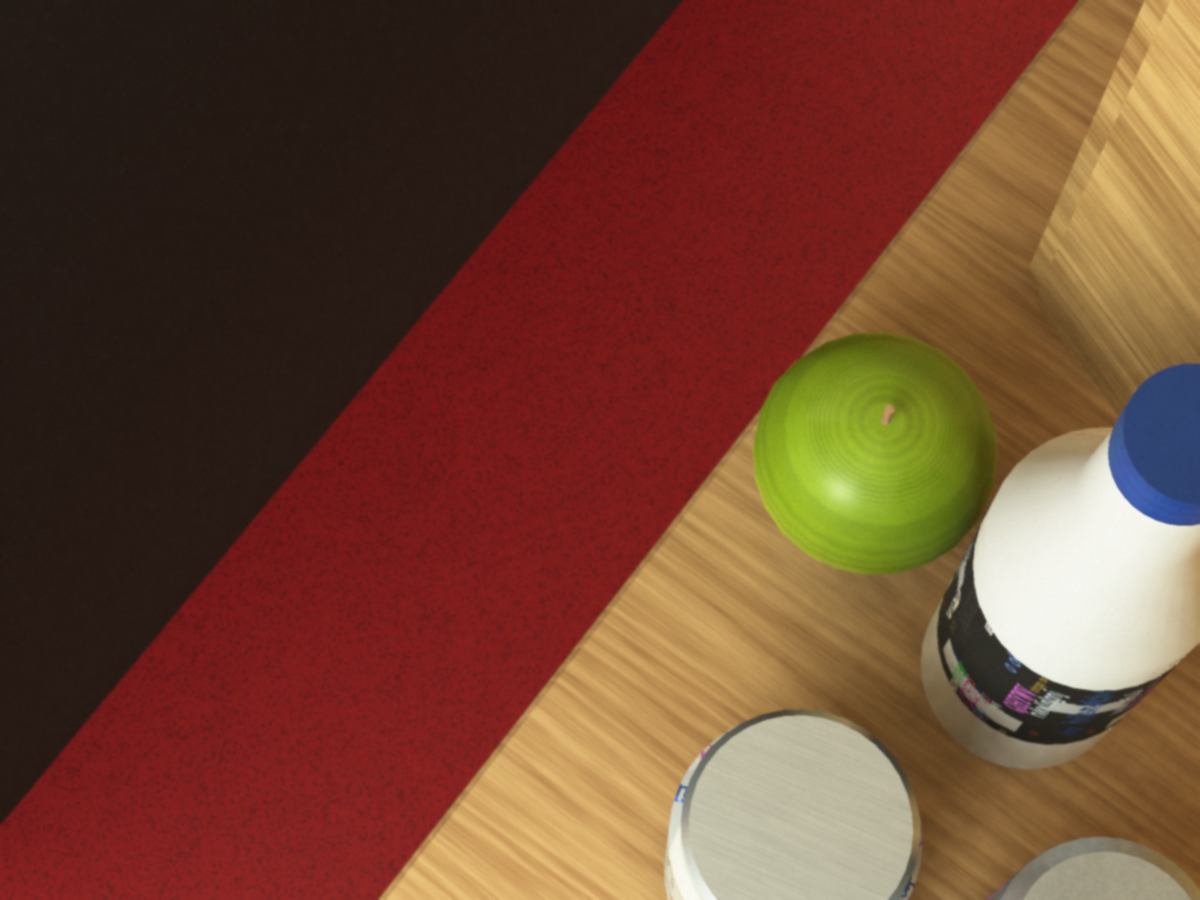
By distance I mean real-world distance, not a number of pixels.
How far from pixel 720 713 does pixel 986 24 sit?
3.673 feet

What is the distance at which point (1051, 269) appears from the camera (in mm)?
743

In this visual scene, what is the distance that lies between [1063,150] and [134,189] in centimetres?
53.4

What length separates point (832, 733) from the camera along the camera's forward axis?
2.096 feet

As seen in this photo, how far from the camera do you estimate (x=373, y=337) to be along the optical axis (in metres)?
1.644

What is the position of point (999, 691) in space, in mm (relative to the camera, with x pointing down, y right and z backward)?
(62, 103, -658)

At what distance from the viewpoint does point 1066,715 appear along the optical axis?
65.2 centimetres

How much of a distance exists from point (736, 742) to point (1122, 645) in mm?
103

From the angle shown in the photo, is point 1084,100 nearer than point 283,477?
Yes

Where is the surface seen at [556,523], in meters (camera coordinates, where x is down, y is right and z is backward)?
(0.048, -0.028, -1.666)

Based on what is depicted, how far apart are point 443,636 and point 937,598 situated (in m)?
0.925

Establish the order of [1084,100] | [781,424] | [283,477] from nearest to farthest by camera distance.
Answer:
[781,424], [1084,100], [283,477]

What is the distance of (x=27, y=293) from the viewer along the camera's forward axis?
1151 mm

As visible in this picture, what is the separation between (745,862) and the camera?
630 mm

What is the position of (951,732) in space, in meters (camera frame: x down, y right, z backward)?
(0.081, 0.101, -0.731)

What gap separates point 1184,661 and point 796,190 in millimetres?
1021

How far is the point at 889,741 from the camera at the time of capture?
733 millimetres

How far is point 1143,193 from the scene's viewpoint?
2.145 ft

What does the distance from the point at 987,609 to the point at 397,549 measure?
106.6 centimetres

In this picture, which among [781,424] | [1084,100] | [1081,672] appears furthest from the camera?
[1084,100]

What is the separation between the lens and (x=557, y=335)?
5.589ft

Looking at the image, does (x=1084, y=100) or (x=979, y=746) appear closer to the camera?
(x=979, y=746)
